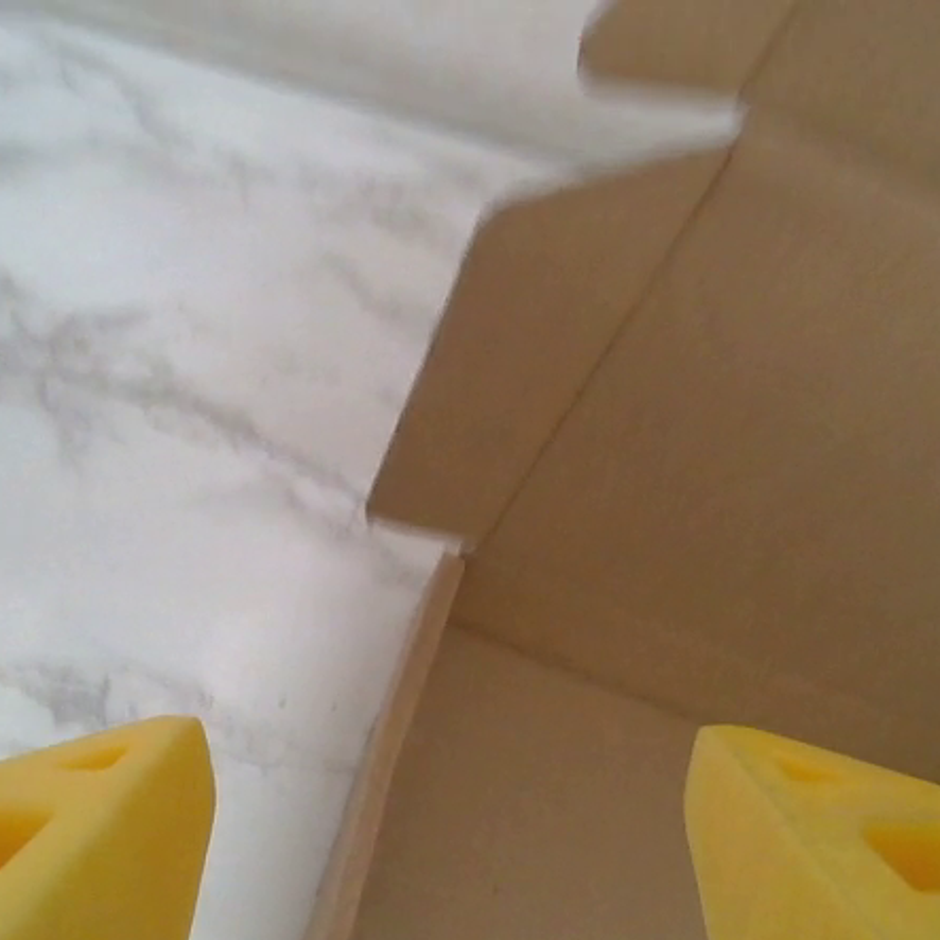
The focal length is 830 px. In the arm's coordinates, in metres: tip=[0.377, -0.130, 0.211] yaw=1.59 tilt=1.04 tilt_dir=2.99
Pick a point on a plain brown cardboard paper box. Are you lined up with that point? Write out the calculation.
Plain brown cardboard paper box: at (767, 419)
Going straight down, the gripper lands at: (278, 884)
Gap right in the picture ≈ 0.098 m
Gap up in the picture ≈ 0.103 m
Picture right, in the arm's axes = (cos(yaw), sin(yaw)) = (cos(1.59), sin(1.59)) = (-0.019, 1.000)
Picture up, in the arm's axes = (-sin(yaw), cos(yaw)) = (-1.000, -0.019)
Move = gap right × picture right + gap up × picture up = 0.098 × (-0.019, 1.000) + 0.103 × (-1.000, -0.019) = (-0.105, 0.096) m
Target = tip + move = (0.377, -0.130) + (-0.105, 0.096) = (0.272, -0.034) m
Distance to move = √((-0.105)² + 0.096²) = 0.142 m
Lined up (within 0.02 m)? 0.142 ≥ 0.02, so no
